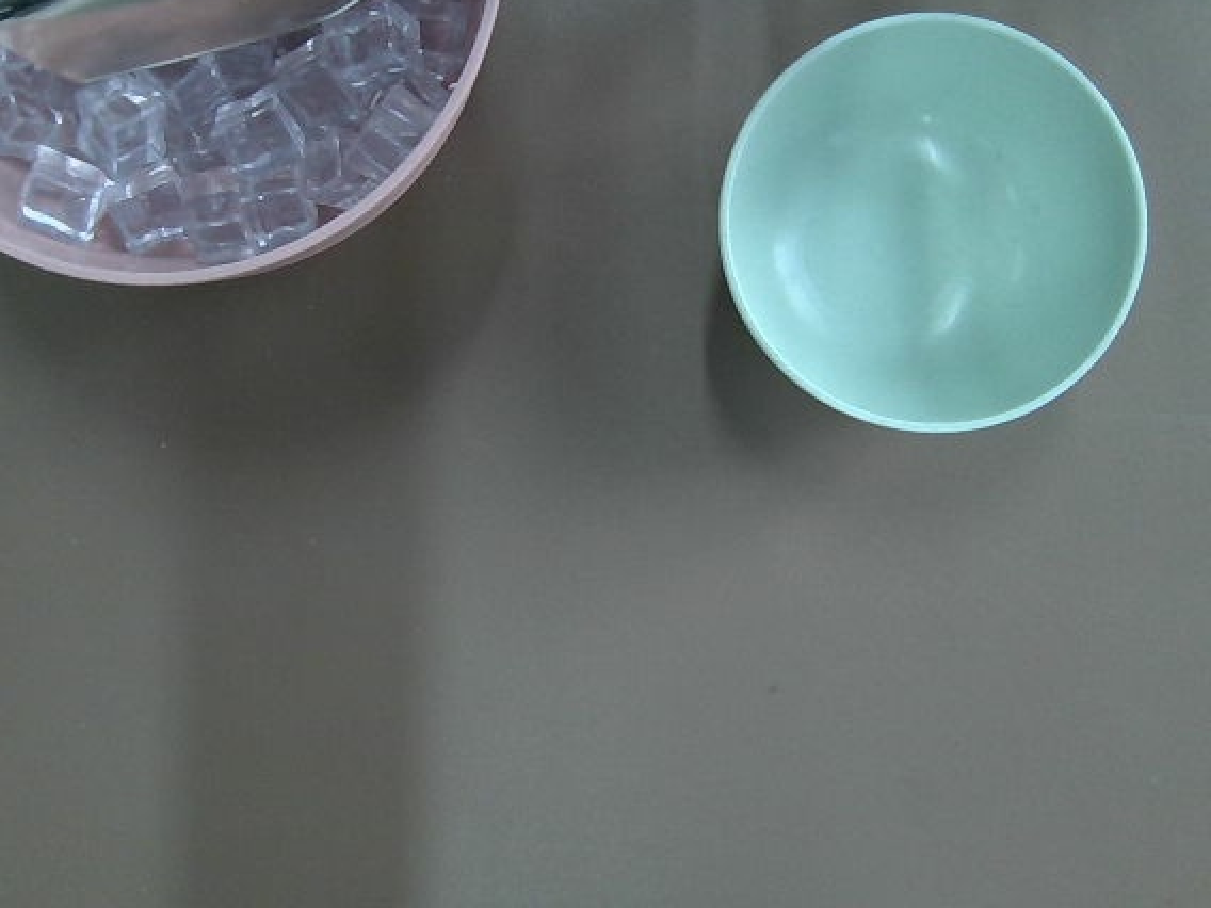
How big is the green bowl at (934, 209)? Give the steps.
Actual span ≈ 13.3 cm
Edge pixels: (721, 222), (1145, 222)
Apparent span = 1145 − 721 = 424 px
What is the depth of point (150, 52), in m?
0.30
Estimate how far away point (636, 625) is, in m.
0.36
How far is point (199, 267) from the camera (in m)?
0.30
